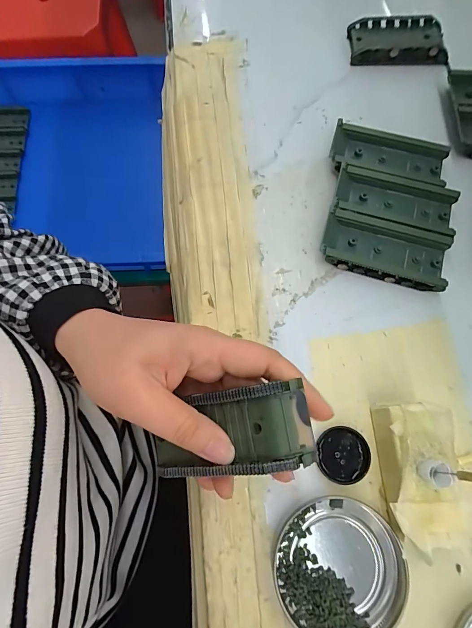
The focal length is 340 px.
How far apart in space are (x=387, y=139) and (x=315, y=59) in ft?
1.354

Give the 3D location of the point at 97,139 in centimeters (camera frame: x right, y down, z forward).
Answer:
(-27.9, -35.1, 69.0)

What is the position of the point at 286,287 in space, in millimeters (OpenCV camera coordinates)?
(40, -21, 272)

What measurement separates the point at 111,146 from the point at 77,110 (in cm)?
8.7

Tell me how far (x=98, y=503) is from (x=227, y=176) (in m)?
0.275

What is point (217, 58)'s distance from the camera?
13.22 inches

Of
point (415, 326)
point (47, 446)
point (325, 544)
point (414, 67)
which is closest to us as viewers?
point (47, 446)

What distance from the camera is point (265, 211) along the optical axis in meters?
0.292

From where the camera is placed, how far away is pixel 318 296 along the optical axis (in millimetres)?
270

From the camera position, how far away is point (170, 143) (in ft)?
1.039

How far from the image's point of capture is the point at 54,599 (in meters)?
0.168

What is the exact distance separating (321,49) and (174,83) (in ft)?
1.244

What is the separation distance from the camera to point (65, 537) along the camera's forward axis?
0.596 ft

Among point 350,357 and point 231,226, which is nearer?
point 350,357

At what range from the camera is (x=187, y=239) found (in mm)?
275

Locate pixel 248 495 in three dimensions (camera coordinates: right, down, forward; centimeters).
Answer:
(0.8, 12.1, 22.8)

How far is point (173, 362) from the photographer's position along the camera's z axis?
18.4 centimetres

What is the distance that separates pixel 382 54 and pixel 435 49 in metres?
0.049

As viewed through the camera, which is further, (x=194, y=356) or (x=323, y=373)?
(x=323, y=373)

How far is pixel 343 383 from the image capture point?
0.822 feet

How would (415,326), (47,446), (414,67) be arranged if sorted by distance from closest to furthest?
(47,446) < (415,326) < (414,67)

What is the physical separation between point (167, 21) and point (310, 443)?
44.0cm

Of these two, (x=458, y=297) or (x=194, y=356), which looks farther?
(x=458, y=297)
